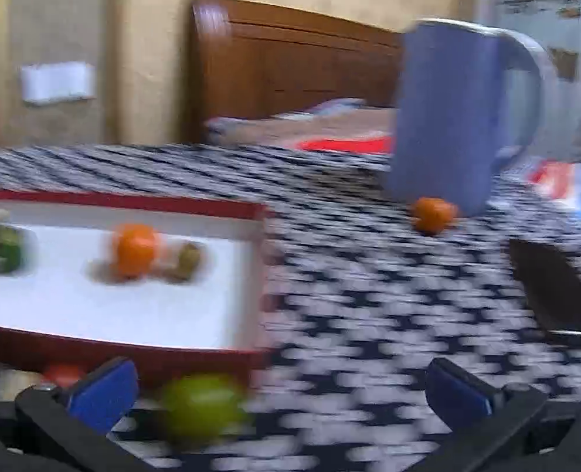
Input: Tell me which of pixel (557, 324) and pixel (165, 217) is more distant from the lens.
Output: pixel (165, 217)
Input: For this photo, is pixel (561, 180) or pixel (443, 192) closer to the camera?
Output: pixel (443, 192)
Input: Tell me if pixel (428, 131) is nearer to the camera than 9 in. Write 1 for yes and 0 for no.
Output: 0
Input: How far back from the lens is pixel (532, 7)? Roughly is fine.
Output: 108 in
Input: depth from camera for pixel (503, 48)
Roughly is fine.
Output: 17 in
